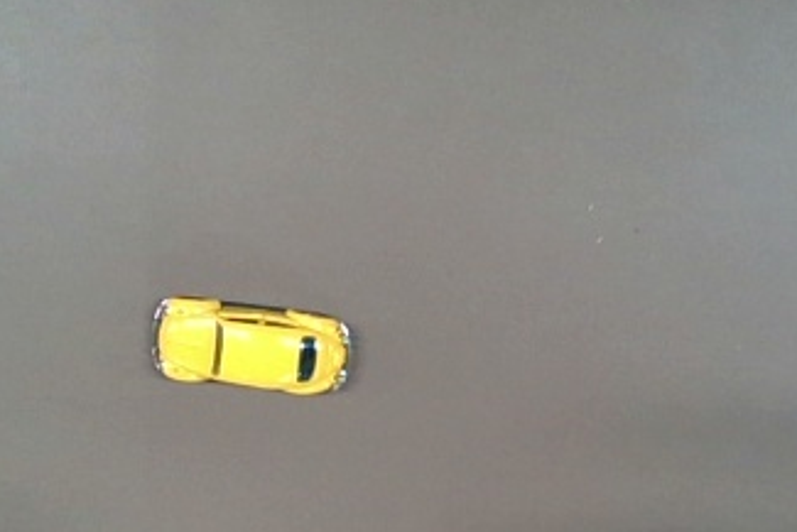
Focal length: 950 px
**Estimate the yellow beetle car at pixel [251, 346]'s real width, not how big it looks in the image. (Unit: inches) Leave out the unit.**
1.8

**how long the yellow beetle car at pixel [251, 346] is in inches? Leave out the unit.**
4.3

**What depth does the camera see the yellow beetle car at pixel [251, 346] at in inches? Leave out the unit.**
20.5

